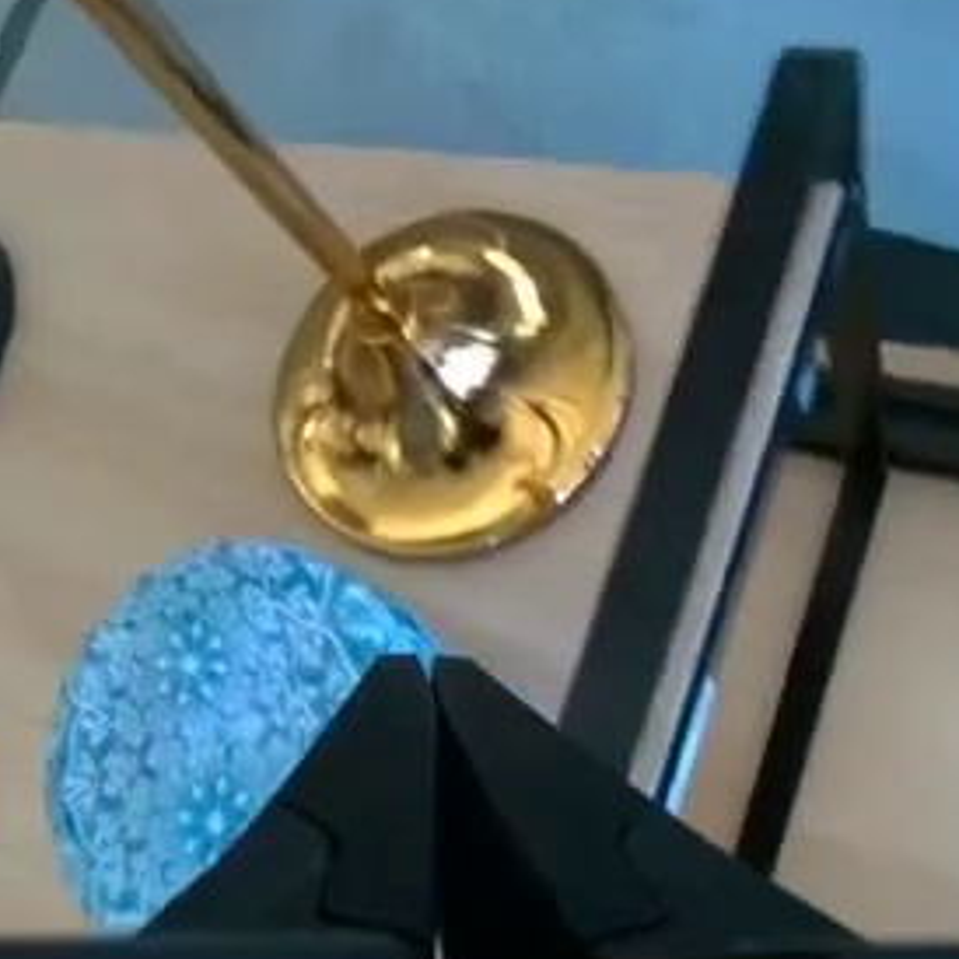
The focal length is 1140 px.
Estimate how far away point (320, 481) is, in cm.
20.5
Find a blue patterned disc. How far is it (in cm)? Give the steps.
Position in the image: (236, 645)
Edge pixels: (56, 837), (337, 569)
Apparent size = √((337 - 56)² + (837 - 569)²) = 388 px
Real size ≈ 5.8 cm
Distance = focal length × real size / apparent size = 1140 × 5.8 / 388 = 17.0 cm
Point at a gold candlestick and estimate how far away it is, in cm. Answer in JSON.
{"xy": [453, 369], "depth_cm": 18.9}
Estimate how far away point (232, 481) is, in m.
0.224
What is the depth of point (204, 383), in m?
0.235
